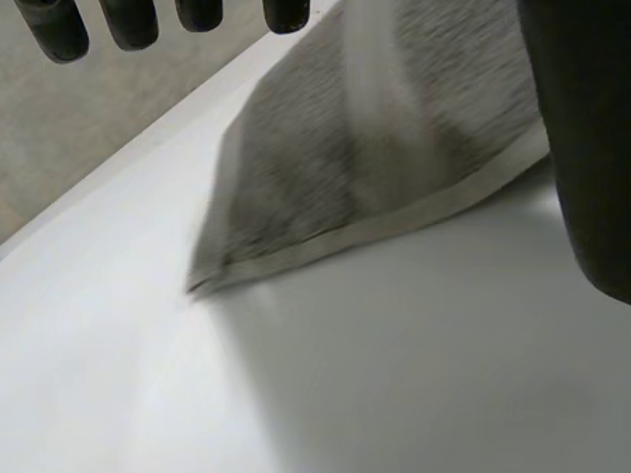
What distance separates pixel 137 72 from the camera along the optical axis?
0.591 m

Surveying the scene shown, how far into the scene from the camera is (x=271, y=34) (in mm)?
592

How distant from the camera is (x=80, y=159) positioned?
608 mm

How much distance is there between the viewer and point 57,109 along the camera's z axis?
1.908 feet

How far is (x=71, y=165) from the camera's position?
0.607 metres

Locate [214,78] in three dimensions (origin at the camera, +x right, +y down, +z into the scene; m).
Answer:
(-0.110, -0.173, 0.592)

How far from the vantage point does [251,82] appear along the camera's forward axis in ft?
1.614

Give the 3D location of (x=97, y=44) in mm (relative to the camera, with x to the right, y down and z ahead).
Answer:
(-231, -205, 569)

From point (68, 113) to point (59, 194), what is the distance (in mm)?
93

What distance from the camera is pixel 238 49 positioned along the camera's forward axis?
23.96 inches

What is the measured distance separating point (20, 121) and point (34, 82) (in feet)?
0.150

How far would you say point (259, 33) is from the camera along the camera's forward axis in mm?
610

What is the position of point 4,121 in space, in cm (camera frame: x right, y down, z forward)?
(-33.1, -12.2, 57.1)

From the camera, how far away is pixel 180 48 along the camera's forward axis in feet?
1.950
